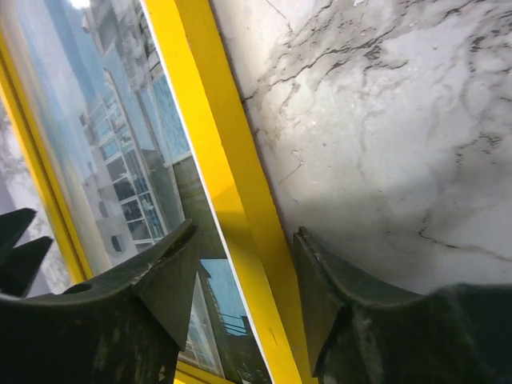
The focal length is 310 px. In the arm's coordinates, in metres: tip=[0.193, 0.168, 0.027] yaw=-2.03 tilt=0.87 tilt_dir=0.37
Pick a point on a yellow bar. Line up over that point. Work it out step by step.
Yellow bar: pixel (193, 54)
Going straight down, the gripper lands at: (246, 235)
Gap right in the image ≈ -0.018 m
Gap up in the image ≈ 0.081 m
Image right, in the arm's axes = (cos(yaw), sin(yaw)) = (cos(-2.03), sin(-2.03)) = (-0.443, -0.896)
Image up, in the arm's axes = (-sin(yaw), cos(yaw)) = (0.896, -0.443)
Move = gap right × image right + gap up × image up = -0.018 × (-0.443, -0.896) + 0.081 × (0.896, -0.443) = (0.081, -0.020) m
Goal = tip + move = (0.193, 0.168) + (0.081, -0.020) = (0.274, 0.148) m
Length of the move = √(0.081² + (-0.020)²) = 0.083 m
Lined up to begin with (within 0.02 m)? 0.083 ≥ 0.02, so no
